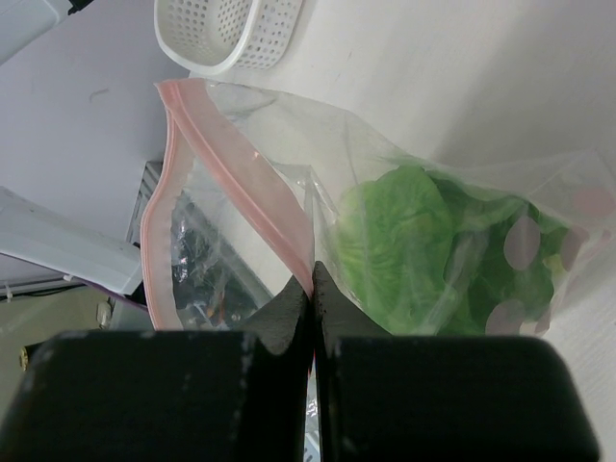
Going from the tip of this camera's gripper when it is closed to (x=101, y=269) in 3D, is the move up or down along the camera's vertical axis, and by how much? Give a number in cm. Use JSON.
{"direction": "down", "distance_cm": 4.1}

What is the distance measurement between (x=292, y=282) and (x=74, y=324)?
3.673ft

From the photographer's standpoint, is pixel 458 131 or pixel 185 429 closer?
pixel 185 429

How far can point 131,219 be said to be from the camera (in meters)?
0.80

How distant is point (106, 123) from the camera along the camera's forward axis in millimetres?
645

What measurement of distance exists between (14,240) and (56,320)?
761mm

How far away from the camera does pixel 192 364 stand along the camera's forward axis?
0.03 metres

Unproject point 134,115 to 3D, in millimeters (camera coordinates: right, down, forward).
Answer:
(-323, -193, 667)

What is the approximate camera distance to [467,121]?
13.78 inches

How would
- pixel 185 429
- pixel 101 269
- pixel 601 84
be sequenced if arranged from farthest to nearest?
pixel 101 269, pixel 601 84, pixel 185 429

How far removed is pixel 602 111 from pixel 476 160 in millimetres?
97

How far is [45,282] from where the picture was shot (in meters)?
0.81

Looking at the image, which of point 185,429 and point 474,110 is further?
point 474,110

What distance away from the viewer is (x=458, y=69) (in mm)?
353

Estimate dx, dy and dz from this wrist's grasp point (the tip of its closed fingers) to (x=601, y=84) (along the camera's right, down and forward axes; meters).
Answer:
(0.224, -0.122, 0.136)

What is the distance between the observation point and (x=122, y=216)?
2.570ft

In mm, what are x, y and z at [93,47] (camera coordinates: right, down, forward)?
(-334, -264, 562)

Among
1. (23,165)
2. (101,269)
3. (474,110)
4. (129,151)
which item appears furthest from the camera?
(129,151)

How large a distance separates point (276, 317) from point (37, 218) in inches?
15.78

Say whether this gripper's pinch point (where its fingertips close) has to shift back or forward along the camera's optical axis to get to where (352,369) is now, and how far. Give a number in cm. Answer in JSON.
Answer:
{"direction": "back", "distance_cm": 11.5}

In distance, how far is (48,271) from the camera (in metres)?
0.80

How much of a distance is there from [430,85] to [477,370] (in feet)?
1.27

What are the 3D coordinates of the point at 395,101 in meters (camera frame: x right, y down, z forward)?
(0.088, -0.129, 0.398)

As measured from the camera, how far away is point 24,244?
37.3 cm

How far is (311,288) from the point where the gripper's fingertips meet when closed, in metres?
0.04

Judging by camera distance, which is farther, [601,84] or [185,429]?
[601,84]

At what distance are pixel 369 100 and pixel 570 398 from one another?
420mm
